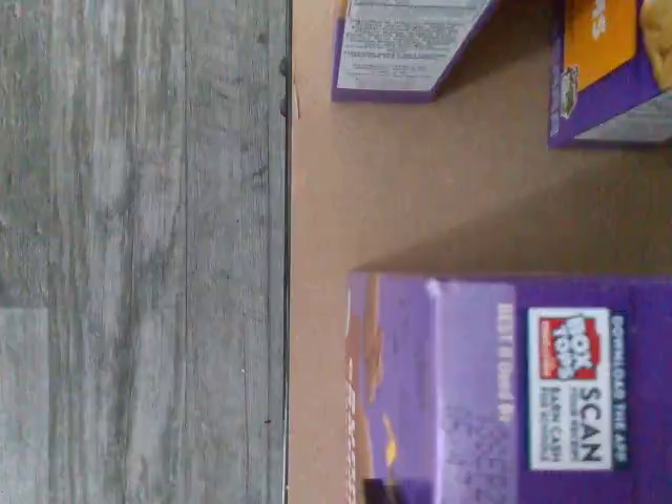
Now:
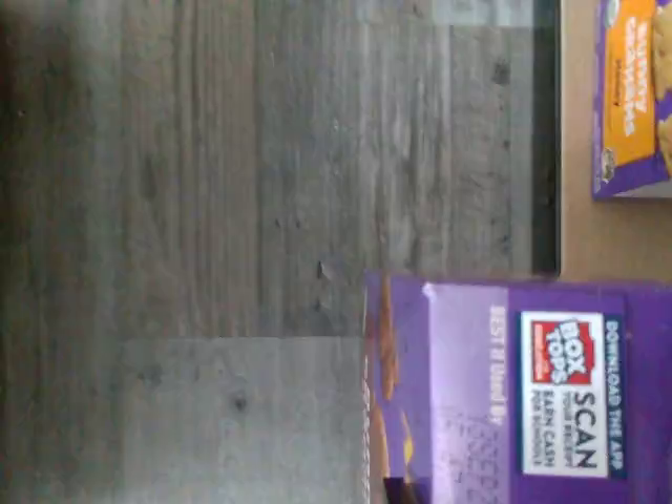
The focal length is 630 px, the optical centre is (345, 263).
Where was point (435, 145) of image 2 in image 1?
[160, 38]
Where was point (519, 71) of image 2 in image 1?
out of view
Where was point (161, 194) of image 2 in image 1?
out of view
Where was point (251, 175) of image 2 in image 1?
out of view
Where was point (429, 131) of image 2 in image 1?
[153, 19]
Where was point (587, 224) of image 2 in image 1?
[326, 135]
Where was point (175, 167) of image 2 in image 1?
out of view
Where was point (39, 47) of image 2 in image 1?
out of view
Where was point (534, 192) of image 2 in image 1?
hidden
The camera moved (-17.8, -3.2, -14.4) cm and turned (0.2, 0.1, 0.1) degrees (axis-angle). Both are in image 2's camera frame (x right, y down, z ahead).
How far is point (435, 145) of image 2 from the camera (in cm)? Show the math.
Match in image 1: (160, 38)
Lens distortion: small
Without the rotation = (160, 38) rotated by (-0.2, -0.1, -0.1) degrees = (159, 41)
Disparity in x = 159 − 435 = -276 px
Pixels from centre = 159 − 345 = -186 px
Depth = (focal length × move right − pixels from centre × move ahead) ÷ disparity = (630 × (-17.8) − (-186) × (-14.4)) ÷ (-276) = (-11214 − 2678.4) ÷ (-276) = -13892.4 ÷ (-276) = 50.3 cm
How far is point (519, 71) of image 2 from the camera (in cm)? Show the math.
Match in image 1: out of view, so can't triangulate
Depth by eye ≈ 51.2 cm
